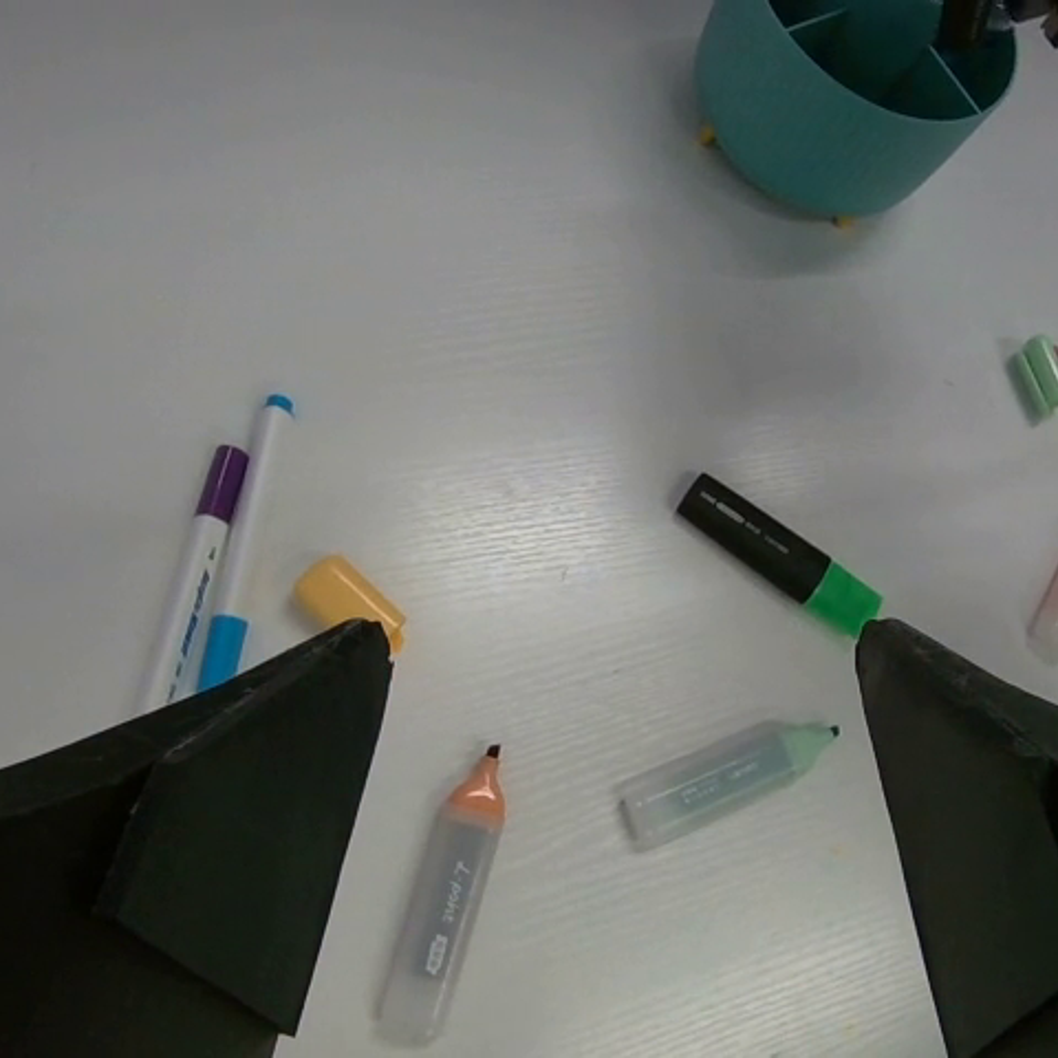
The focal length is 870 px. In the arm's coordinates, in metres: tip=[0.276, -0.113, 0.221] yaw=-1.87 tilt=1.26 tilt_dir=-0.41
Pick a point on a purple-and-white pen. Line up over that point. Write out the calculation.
Purple-and-white pen: pixel (190, 596)
Going straight down, the gripper lands at: (474, 758)
Offset right in the picture ≈ -0.108 m
Offset up in the picture ≈ 0.054 m
Picture right, in the arm's axes = (cos(yaw), sin(yaw)) = (cos(-1.87), sin(-1.87)) = (-0.295, -0.956)
Picture up, in the arm's axes = (-sin(yaw), cos(yaw)) = (0.956, -0.295)
Move = offset right · picture right + offset up · picture up = -0.108 · (-0.295, -0.956) + 0.054 · (0.956, -0.295) = (0.083, 0.087) m
Goal = tip + move = (0.276, -0.113) + (0.083, 0.087) = (0.359, -0.026) m
Length of the move = √(0.083² + 0.087²) = 0.120 m
Already lined up (within 0.02 m)? 0.120 ≥ 0.02, so no
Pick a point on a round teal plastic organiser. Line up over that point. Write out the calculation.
Round teal plastic organiser: pixel (836, 109)
Going straight down, the gripper lands at: (474, 758)
Offset right in the picture ≈ 0.134 m
Offset up in the picture ≈ 0.284 m
Picture right, in the arm's axes = (cos(yaw), sin(yaw)) = (cos(-1.87), sin(-1.87)) = (-0.295, -0.956)
Picture up, in the arm's axes = (-sin(yaw), cos(yaw)) = (0.956, -0.295)
Move = offset right · picture right + offset up · picture up = 0.134 · (-0.295, -0.956) + 0.284 · (0.956, -0.295) = (0.232, -0.212) m
Goal = tip + move = (0.276, -0.113) + (0.232, -0.212) = (0.508, -0.325) m
Length of the move = √(0.232² + (-0.212)²) = 0.314 m
Already lined up (within 0.02 m)? 0.314 ≥ 0.02, so no
